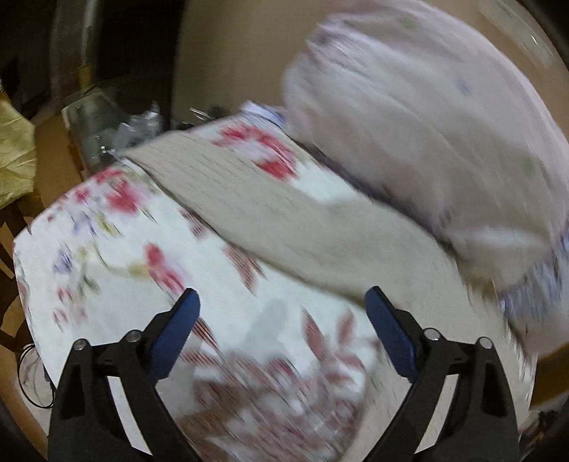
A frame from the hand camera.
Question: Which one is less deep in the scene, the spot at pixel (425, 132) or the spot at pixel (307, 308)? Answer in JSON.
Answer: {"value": "spot at pixel (307, 308)"}

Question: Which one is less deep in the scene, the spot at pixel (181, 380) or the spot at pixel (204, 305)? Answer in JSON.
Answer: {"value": "spot at pixel (181, 380)"}

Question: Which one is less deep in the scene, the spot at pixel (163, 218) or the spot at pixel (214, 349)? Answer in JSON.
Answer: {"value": "spot at pixel (214, 349)"}

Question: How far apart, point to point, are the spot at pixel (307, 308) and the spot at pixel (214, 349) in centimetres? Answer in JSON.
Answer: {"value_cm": 8.1}

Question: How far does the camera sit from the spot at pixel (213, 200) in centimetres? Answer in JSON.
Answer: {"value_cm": 20.5}

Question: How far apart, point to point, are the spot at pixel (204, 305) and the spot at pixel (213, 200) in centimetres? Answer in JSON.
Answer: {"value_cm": 10.2}

